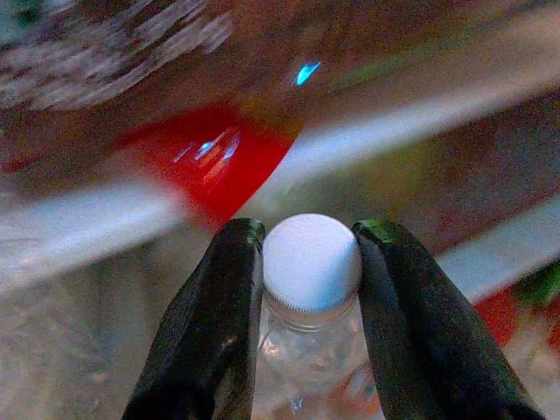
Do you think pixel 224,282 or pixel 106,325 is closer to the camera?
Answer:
pixel 224,282
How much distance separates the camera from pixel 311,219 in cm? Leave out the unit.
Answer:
9.5
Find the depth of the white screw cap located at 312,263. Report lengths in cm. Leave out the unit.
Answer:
8.8
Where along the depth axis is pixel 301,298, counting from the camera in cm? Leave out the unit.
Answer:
8.4
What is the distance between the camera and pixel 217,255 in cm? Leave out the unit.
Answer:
7.8
